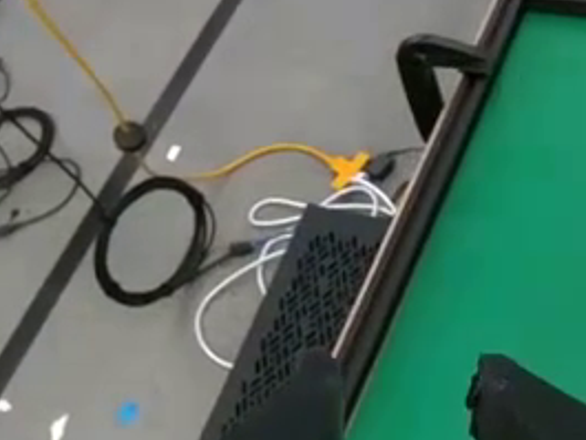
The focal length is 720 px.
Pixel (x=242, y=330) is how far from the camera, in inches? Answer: Approximately 59 inches.
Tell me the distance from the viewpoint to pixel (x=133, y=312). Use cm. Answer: Maybe 162 centimeters.
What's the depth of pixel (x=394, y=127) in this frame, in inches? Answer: Looks like 64 inches.
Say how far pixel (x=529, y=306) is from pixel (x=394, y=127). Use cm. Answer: About 122 centimeters.
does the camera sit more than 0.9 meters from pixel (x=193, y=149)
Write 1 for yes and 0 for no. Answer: 1
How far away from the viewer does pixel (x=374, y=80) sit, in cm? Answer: 172 centimeters.
